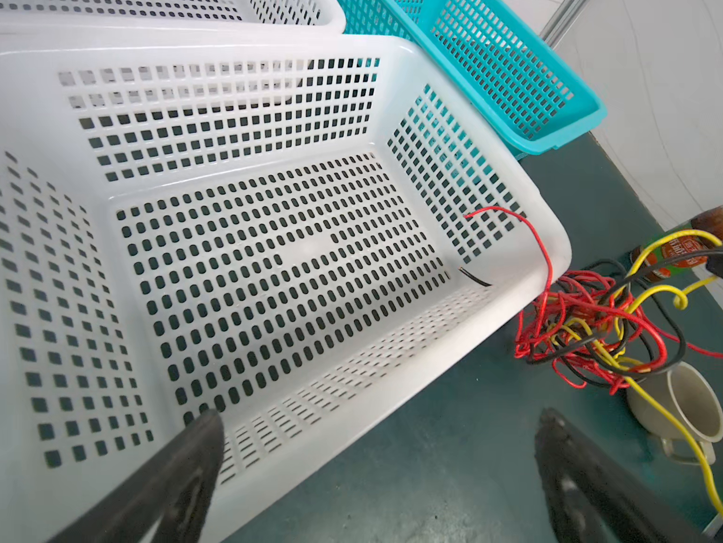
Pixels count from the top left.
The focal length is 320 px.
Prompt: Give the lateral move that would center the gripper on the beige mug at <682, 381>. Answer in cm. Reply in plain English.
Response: The left/right gap between the gripper fingers and the beige mug at <682, 381> measures 31.8 cm to the right.

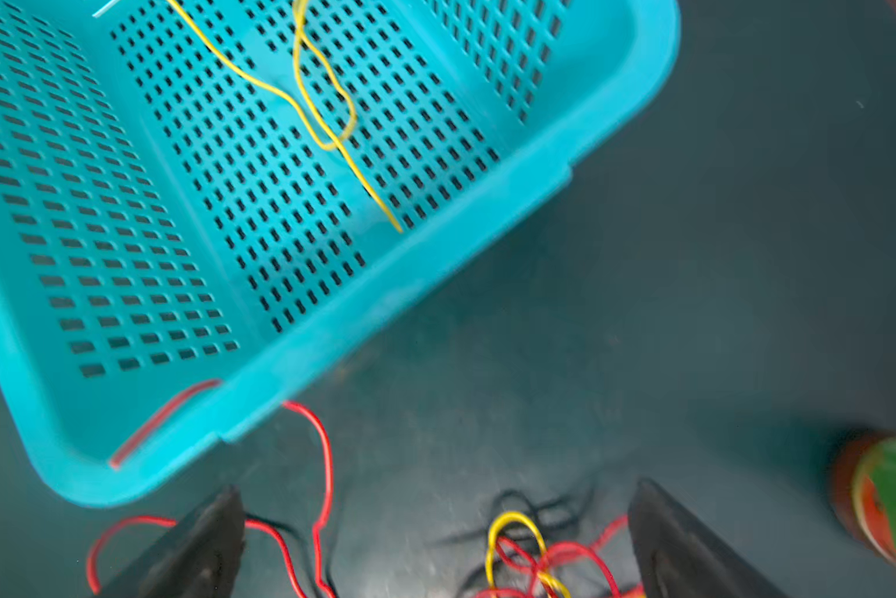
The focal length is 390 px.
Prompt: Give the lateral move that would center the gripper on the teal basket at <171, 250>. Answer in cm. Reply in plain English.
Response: The left/right gap between the gripper fingers and the teal basket at <171, 250> measures 15.0 cm to the left.

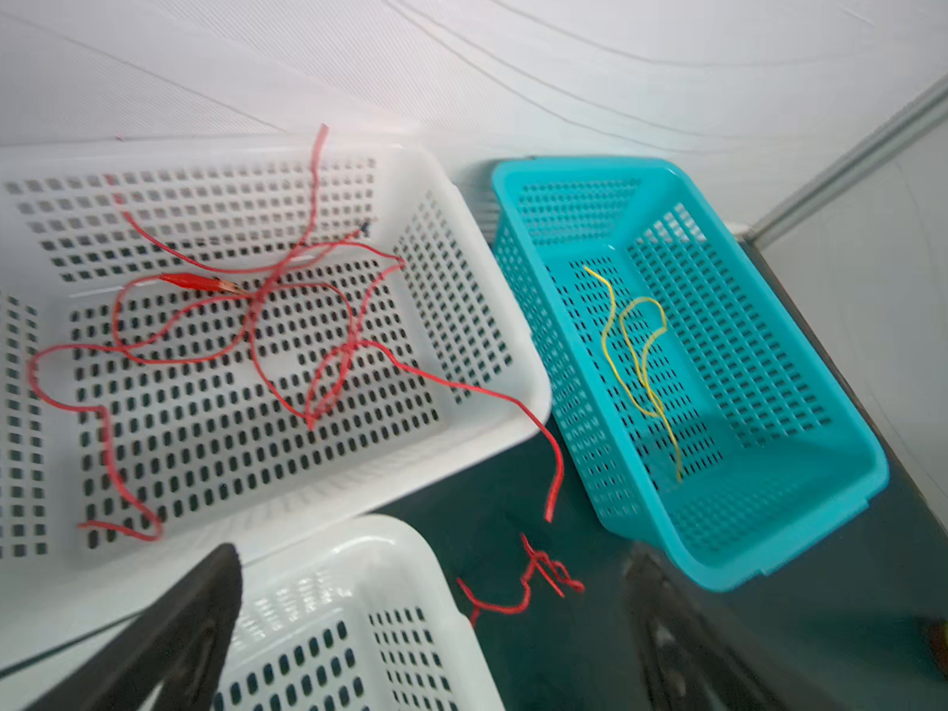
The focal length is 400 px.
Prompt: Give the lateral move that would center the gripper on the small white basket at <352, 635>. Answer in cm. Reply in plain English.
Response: The left/right gap between the gripper fingers and the small white basket at <352, 635> measures 4.9 cm to the left.

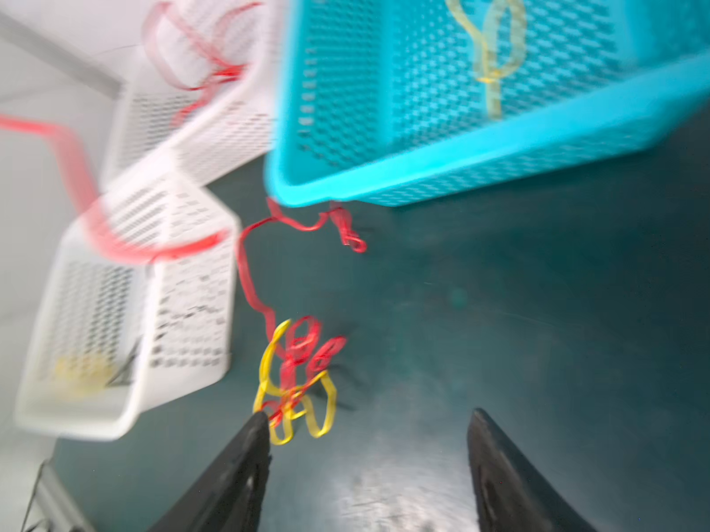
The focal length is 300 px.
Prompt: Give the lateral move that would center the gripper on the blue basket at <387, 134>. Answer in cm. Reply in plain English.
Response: The left/right gap between the gripper fingers and the blue basket at <387, 134> measures 2.3 cm to the right.

